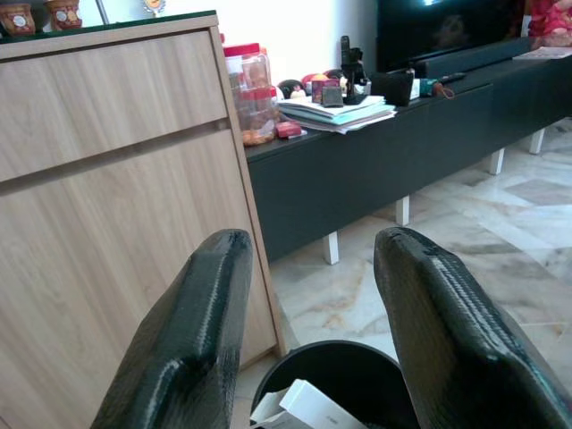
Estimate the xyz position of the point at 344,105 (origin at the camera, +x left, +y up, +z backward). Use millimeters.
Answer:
(-161, 313, -1069)

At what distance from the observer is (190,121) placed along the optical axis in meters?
0.656

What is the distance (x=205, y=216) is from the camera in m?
0.735

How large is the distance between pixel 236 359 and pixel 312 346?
71.7 centimetres

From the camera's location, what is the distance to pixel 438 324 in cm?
6.3

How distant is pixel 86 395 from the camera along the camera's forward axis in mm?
738

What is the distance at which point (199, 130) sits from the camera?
26.56 inches

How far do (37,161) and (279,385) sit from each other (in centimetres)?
59.1

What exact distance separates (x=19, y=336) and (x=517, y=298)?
127.2cm

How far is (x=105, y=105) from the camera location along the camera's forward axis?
0.571 meters

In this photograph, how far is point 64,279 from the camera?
63.4 centimetres

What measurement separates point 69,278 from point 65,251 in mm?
53

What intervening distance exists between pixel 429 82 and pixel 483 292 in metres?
1.313

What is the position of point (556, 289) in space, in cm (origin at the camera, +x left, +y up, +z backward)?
(-82.9, -24.1, -112.8)

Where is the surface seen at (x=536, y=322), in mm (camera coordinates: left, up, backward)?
(-702, -314, -1031)

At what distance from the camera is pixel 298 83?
1278 millimetres

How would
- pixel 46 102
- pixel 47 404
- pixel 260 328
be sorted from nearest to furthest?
pixel 46 102, pixel 47 404, pixel 260 328

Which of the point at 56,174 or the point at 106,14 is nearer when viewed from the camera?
the point at 56,174

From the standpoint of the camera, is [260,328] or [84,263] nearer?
[84,263]

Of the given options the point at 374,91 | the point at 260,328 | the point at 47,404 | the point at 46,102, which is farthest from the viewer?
the point at 374,91

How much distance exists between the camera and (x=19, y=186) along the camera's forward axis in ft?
1.813

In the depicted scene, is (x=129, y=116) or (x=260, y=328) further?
(x=260, y=328)

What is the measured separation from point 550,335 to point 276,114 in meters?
0.976
